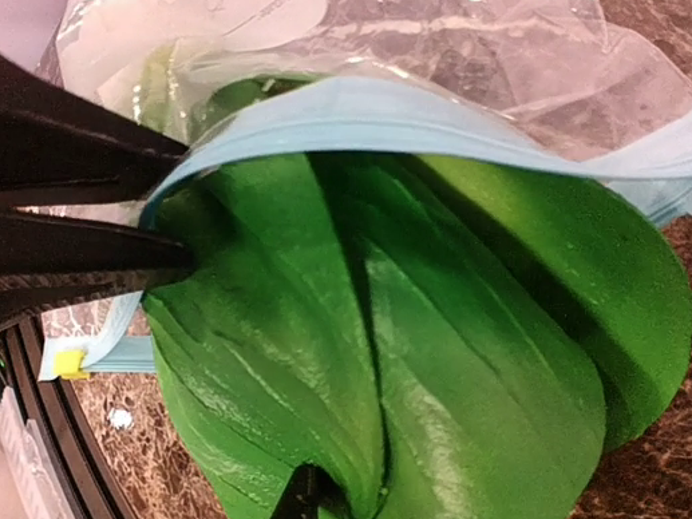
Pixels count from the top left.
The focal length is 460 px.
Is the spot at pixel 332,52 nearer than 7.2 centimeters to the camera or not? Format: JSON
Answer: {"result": false}
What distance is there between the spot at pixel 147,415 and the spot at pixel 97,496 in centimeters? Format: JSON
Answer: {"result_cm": 6.9}
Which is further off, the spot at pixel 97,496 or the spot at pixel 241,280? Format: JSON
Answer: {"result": "spot at pixel 97,496"}
